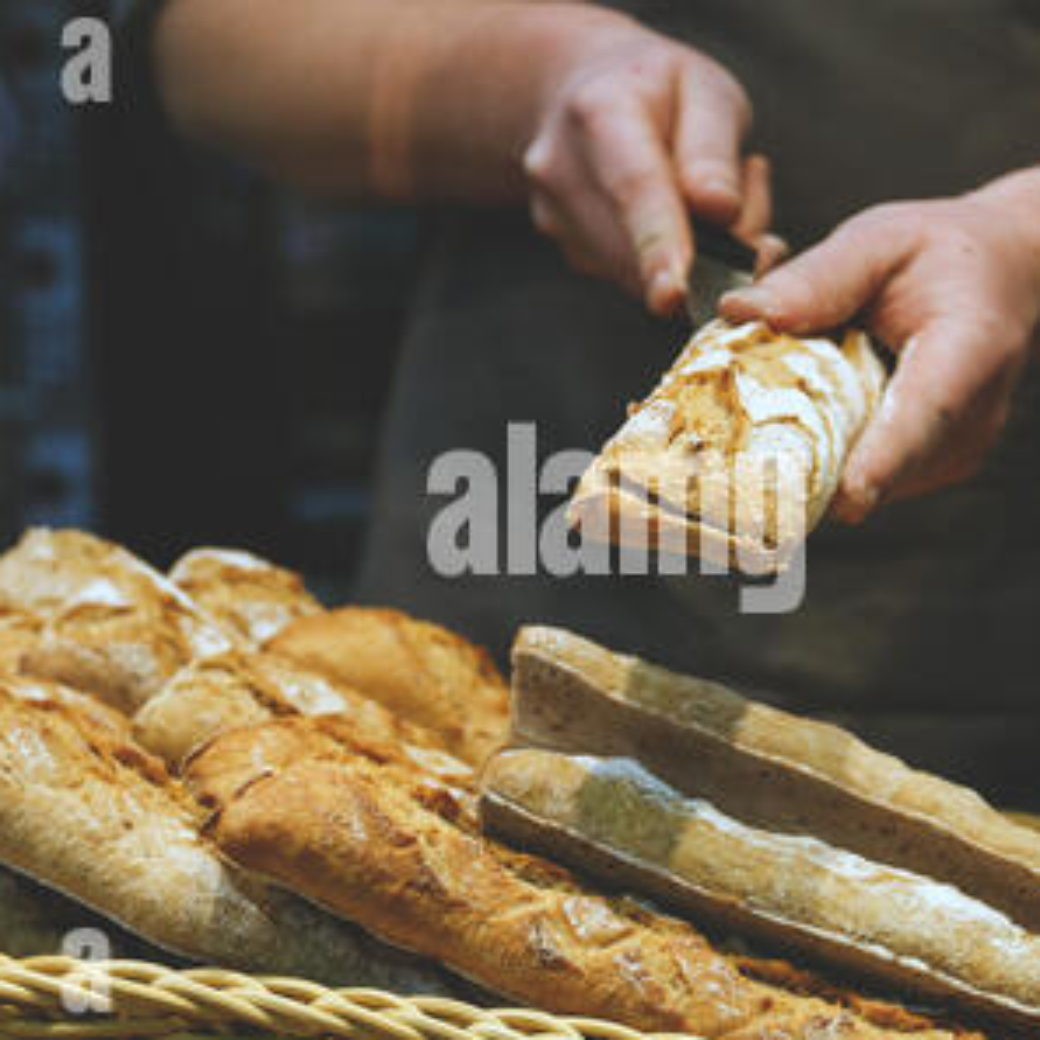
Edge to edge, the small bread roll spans 7.7 centimeters.
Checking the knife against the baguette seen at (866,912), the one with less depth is the baguette.
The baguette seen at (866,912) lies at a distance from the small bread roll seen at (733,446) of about 17.8 centimeters.
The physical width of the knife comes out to 2.5 centimeters.
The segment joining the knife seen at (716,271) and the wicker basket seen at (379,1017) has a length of 36.3 centimeters.
